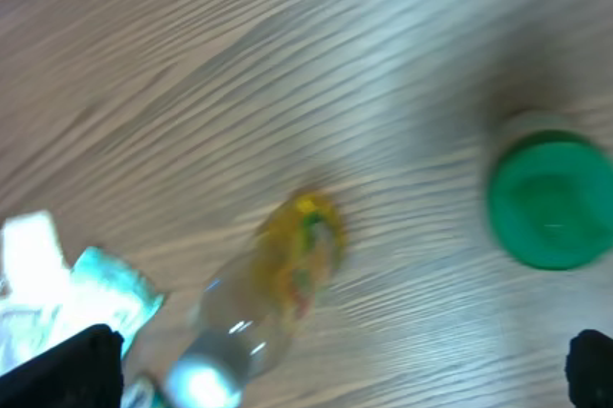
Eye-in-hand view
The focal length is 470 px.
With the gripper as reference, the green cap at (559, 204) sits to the right.
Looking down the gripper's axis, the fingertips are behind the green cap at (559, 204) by 12 cm.
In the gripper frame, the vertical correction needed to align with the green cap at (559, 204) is 3 cm down.
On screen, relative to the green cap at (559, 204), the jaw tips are lower.
